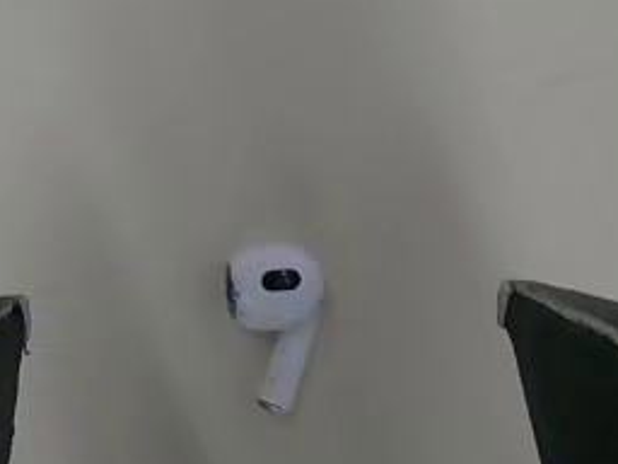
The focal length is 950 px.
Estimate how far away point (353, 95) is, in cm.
15.8
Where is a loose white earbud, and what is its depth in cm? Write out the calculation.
Location: (273, 300)
Opposite edges: (275, 242), (275, 412)
Size in pixels = 412 − 242 = 170 px
Actual size ≈ 2.9 cm
Depth = focal length × actual size / size in pixels = 950 × 2.9 / 170 = 16.2 cm
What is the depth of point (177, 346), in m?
0.156
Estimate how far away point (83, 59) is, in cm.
14.7
